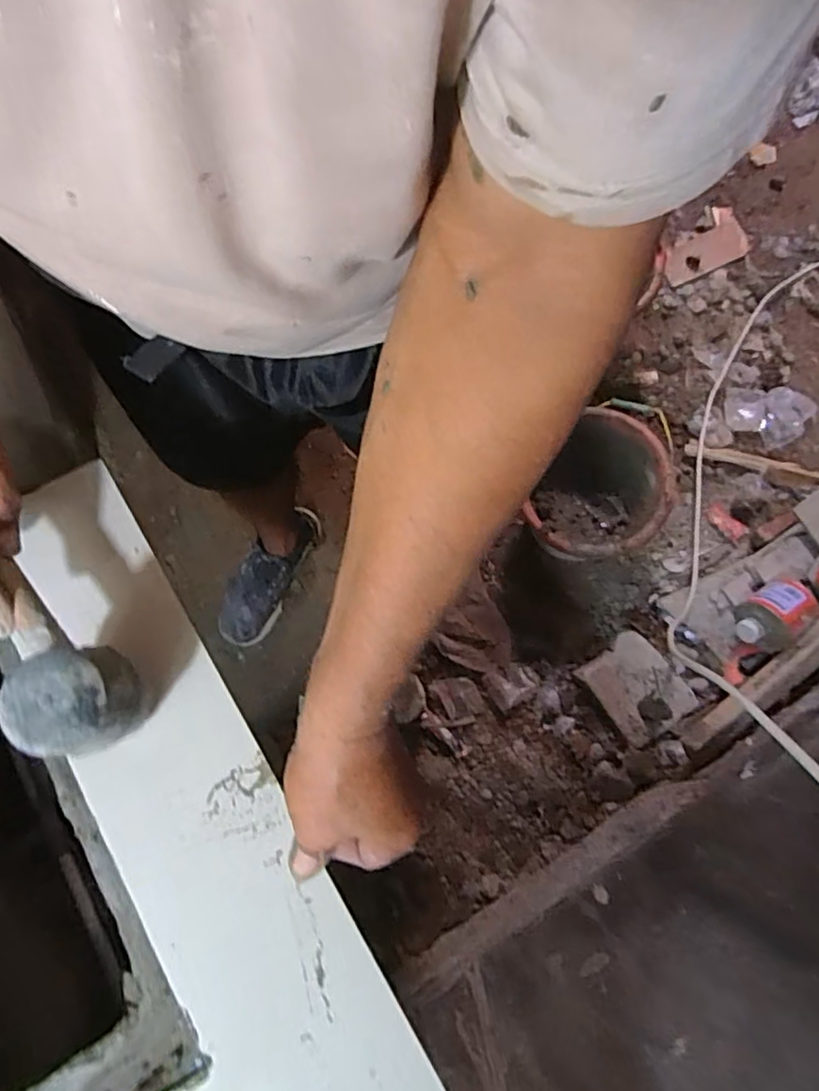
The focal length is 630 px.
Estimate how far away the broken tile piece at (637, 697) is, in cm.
116.2
